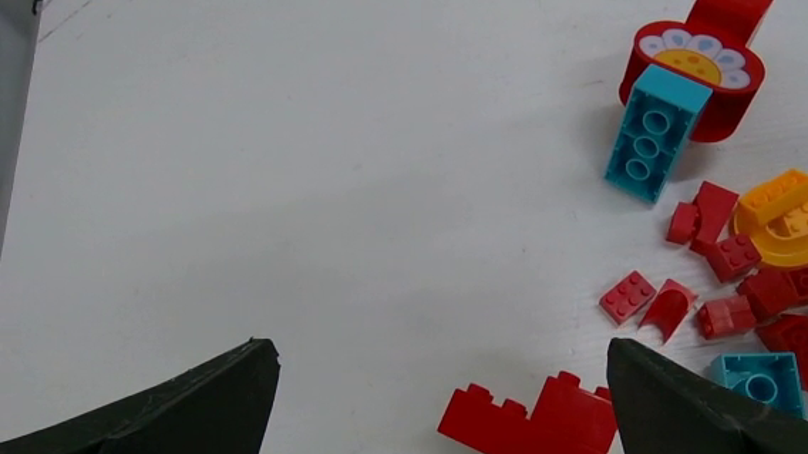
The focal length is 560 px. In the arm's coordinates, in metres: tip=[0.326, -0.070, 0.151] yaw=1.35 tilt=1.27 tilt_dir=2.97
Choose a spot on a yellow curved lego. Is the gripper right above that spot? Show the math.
Yellow curved lego: at (791, 239)
Going straight down, the gripper lands at: (476, 402)
Error right in the picture ≈ 0.152 m
Error up in the picture ≈ 0.082 m
Picture right, in the arm's axes = (cos(yaw), sin(yaw)) = (cos(1.35), sin(1.35)) = (0.219, 0.976)
Picture up, in the arm's axes = (-sin(yaw), cos(yaw)) = (-0.976, 0.219)
Move = error right × picture right + error up × picture up = 0.152 × (0.219, 0.976) + 0.082 × (-0.976, 0.219) = (-0.047, 0.166) m
Target = tip + move = (0.326, -0.070) + (-0.047, 0.166) = (0.279, 0.096) m
Length of the move = √((-0.047)² + 0.166²) = 0.173 m
Lined up (within 0.02 m)? 0.173 ≥ 0.02, so no
